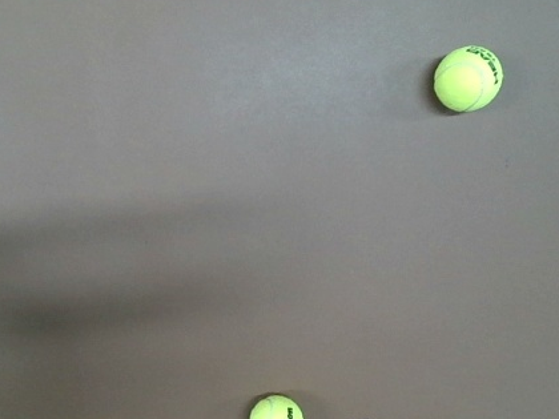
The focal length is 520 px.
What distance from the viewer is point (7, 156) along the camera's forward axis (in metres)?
0.578

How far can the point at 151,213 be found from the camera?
0.603 meters

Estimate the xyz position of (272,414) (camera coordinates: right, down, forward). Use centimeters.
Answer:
(-0.9, 24.8, 61.0)

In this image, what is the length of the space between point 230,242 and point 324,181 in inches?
5.18

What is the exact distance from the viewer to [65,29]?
22.17 inches

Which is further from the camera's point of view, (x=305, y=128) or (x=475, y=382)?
(x=475, y=382)

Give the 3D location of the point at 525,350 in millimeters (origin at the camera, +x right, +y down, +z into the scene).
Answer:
(309, 179, 669)

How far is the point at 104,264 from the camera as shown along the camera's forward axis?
60.8 cm

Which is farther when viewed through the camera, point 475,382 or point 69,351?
point 475,382

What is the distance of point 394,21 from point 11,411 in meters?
0.670

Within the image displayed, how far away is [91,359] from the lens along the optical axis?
24.62 inches

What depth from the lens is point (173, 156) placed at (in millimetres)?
595

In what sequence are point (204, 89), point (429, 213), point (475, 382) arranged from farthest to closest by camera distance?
1. point (475, 382)
2. point (429, 213)
3. point (204, 89)

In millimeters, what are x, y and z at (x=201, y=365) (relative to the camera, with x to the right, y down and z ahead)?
(-99, 198, 639)

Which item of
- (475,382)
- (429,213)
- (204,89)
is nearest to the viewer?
(204,89)

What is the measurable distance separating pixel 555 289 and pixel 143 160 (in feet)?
1.723

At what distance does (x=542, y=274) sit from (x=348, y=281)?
0.238m

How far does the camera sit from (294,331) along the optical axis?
2.102 ft

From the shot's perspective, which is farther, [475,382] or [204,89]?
[475,382]

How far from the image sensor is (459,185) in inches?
24.71

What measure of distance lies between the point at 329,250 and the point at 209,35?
283 millimetres

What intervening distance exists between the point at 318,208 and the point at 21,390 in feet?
1.464

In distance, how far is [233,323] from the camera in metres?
0.633
